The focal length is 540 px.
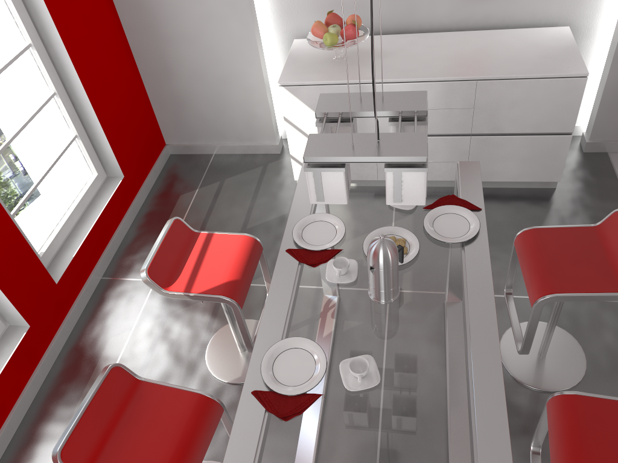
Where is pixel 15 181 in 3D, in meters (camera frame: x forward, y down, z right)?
(2.96, -0.28, -1.62)

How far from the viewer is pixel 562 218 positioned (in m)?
3.43

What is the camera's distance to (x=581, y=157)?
3842 mm

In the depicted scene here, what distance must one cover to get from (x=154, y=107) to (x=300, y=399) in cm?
319

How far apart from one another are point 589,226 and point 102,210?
2.89 metres

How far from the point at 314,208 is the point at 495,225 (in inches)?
66.0

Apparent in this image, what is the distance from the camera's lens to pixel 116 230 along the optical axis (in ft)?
12.3

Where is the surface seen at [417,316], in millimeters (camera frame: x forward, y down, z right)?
(1818, 290, 368)

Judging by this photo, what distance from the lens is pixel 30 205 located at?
3078mm

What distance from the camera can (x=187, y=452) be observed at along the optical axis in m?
1.86

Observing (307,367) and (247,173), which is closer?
(307,367)

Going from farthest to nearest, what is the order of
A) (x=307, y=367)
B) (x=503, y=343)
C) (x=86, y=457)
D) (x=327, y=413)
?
(x=503, y=343)
(x=86, y=457)
(x=307, y=367)
(x=327, y=413)

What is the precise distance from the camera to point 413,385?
64.5 inches

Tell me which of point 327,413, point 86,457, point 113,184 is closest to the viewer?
point 327,413

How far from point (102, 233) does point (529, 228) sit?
8.68ft

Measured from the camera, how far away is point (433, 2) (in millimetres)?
3521

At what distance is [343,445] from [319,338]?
1.23ft

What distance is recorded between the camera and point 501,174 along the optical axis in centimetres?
357

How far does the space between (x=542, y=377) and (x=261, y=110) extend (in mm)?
2654

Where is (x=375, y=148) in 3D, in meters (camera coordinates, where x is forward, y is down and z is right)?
(1.31, -0.20, 0.16)

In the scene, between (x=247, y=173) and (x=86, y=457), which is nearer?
(x=86, y=457)

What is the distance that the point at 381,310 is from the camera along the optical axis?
73.0 inches

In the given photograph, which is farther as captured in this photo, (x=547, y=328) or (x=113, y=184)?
(x=113, y=184)
